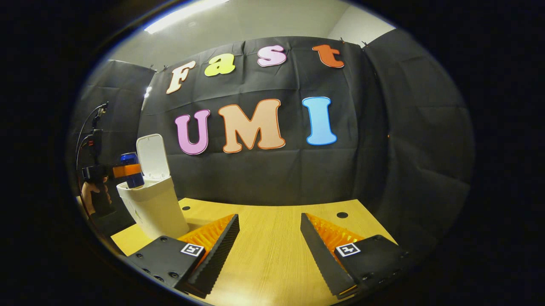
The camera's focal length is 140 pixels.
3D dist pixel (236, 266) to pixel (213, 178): 58.1 cm
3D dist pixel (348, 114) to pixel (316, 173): 39.5 cm
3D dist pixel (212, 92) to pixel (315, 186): 84.1 cm
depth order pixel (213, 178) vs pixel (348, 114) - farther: pixel (213, 178)
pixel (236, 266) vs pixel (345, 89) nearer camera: pixel (236, 266)
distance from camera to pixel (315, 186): 70.1 cm
